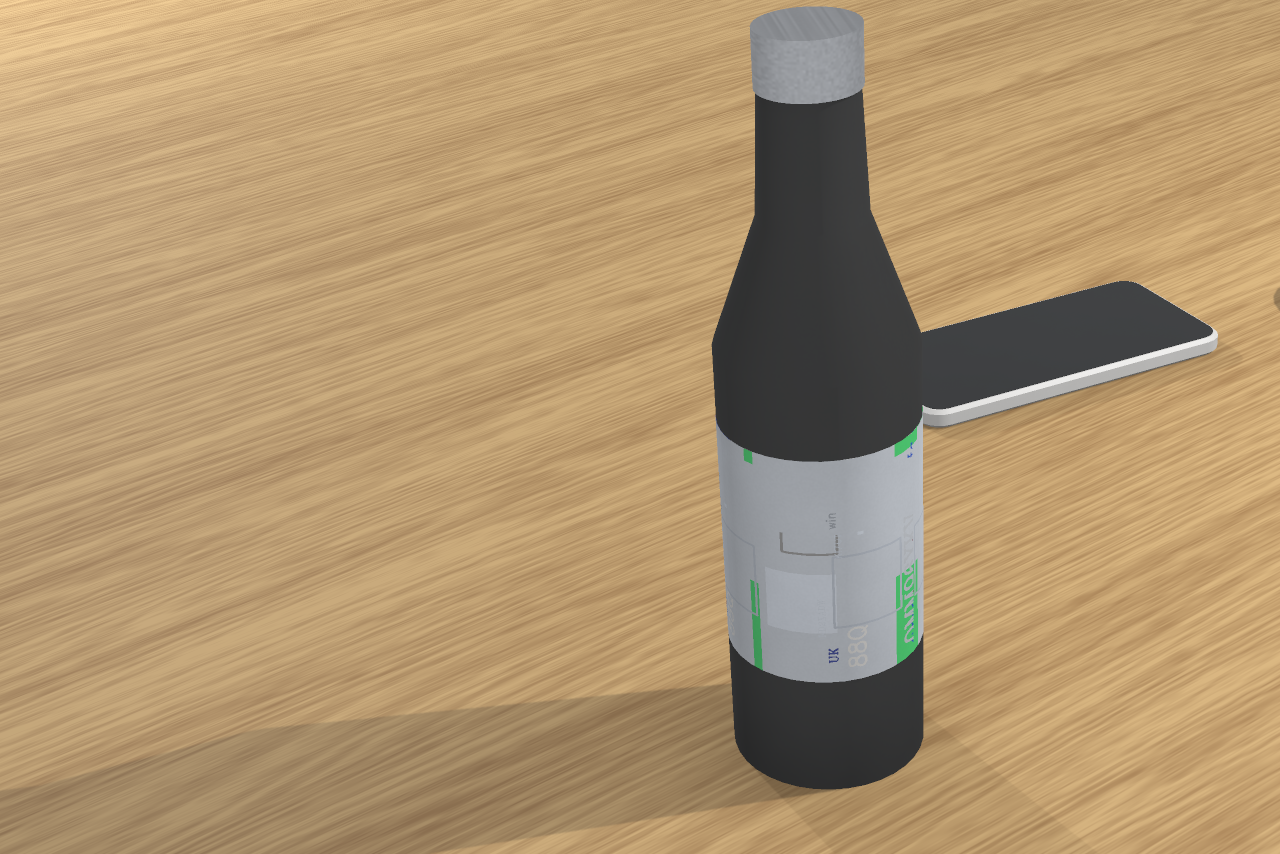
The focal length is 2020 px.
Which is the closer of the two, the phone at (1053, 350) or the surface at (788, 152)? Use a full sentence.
Between the surface at (788, 152) and the phone at (1053, 350), the nearer to the camera turns out to be the surface at (788, 152).

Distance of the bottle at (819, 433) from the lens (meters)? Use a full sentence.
In this image, the depth of the bottle at (819, 433) is roughly 0.556 meters.

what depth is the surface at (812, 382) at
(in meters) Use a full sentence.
The distance from the camera to the surface at (812, 382) is 0.550 meters.

